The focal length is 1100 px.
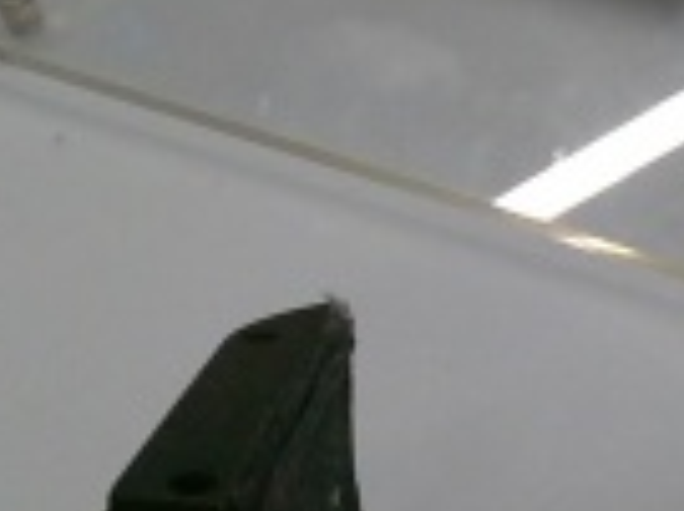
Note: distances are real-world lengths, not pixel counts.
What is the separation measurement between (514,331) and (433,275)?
19mm

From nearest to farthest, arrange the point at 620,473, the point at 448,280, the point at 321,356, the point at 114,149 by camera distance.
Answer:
the point at 321,356 < the point at 620,473 < the point at 448,280 < the point at 114,149

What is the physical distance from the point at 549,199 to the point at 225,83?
0.07 metres

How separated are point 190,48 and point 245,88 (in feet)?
0.06

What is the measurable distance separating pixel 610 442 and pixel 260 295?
0.07 metres

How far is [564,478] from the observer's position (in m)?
0.17

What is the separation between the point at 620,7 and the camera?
0.899 ft

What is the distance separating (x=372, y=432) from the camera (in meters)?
0.18

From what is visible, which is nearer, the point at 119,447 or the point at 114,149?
the point at 119,447

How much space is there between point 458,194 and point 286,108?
0.141 feet

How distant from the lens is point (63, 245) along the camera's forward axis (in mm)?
209

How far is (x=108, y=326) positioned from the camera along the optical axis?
0.20 m

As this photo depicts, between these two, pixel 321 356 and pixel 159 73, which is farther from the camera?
pixel 159 73

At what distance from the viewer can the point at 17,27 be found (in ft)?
0.84

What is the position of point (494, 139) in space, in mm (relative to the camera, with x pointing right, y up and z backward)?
(33, 25, -235)

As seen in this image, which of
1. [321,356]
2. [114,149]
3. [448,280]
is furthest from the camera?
[114,149]

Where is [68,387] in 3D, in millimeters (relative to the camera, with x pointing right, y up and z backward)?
(-43, -22, -186)

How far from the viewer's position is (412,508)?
167 mm

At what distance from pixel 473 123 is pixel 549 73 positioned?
0.03m

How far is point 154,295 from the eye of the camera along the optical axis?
0.20 metres

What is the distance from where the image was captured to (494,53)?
258 mm

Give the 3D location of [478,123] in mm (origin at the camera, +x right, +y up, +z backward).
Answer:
(30, 28, -239)

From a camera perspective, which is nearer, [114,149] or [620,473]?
[620,473]
